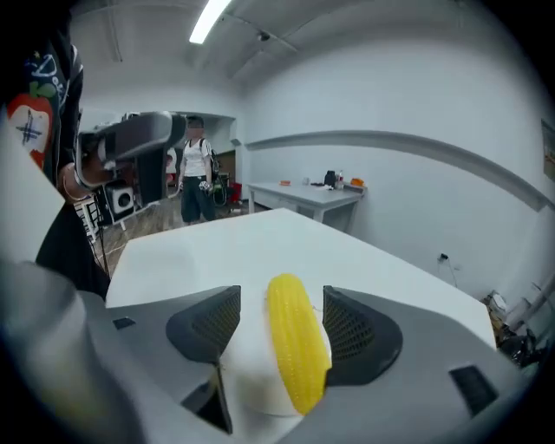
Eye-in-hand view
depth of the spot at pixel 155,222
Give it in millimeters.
2005 millimeters

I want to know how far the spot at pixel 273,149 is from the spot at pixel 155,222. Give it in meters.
2.712 meters

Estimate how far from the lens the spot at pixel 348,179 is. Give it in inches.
59.5 inches

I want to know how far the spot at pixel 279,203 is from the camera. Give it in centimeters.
263.5 centimeters

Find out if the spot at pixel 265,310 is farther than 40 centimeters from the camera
No

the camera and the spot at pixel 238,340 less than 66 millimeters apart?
No

